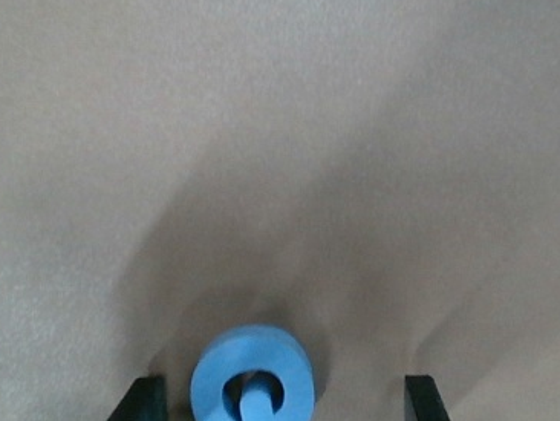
1. Give the depth of the surface at (143, 192) relative to the camera.
a) 41.2 cm
b) 24.9 cm
c) 15.1 cm
c
2. Give the depth of the surface at (149, 89) relative to the camera.
a) 6.0 cm
b) 14.5 cm
c) 9.4 cm
d) 3.9 cm
b
3. Give the depth of the surface at (199, 277) relative to the camera.
a) 21.7 cm
b) 11.0 cm
c) 15.4 cm
c
4. Give the depth of the surface at (147, 178) relative to the camera.
a) 3.6 cm
b) 15.0 cm
c) 1.7 cm
d) 7.3 cm
b
5. Give the depth of the surface at (519, 366) relative to the camera.
a) 32.7 cm
b) 15.7 cm
b
6. Give the depth of the surface at (514, 192) relative to the camera.
a) 47.6 cm
b) 26.5 cm
c) 14.7 cm
d) 8.2 cm
c
7. I want to know how far the surface at (418, 259) is from the camera.
a) 15.2 cm
b) 7.2 cm
a
8. Work out how far the surface at (147, 178) is from the surface at (418, 259).
a) 10.4 cm
b) 7.2 cm
b
